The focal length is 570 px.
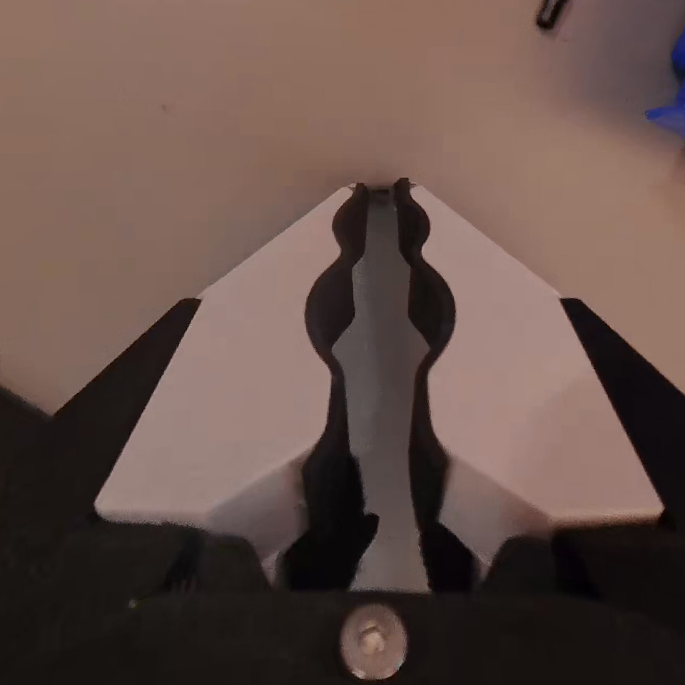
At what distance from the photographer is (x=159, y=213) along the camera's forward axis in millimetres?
165

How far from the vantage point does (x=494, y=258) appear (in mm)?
101

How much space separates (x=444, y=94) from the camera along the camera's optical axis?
0.463ft

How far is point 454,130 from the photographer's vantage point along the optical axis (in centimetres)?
14.5

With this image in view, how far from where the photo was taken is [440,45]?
0.136m

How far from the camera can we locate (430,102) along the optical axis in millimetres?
142

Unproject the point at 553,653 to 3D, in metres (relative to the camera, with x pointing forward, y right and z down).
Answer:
(0.053, 0.018, 0.025)

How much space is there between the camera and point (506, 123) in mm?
142

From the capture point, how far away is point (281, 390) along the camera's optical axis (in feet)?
0.265

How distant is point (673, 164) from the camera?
0.140 meters
